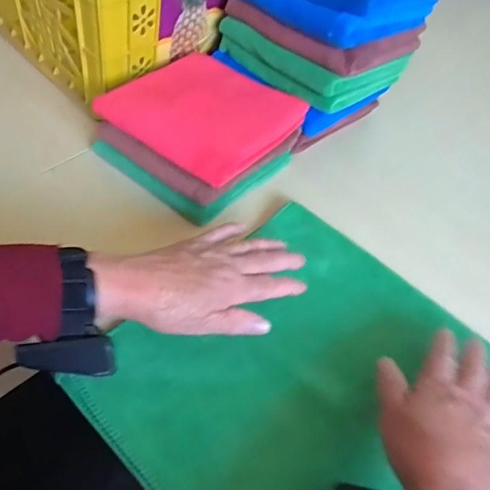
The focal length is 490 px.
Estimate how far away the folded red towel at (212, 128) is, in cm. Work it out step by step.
Edge pixels: (92, 102), (307, 109)
Actual size ≈ 22.7 cm
Size in the image = √((307 - 92)² + (109 - 102)²) = 215 px
Distance = focal length × actual size / size in the image = 490 × 22.7 / 215 = 51.7 cm
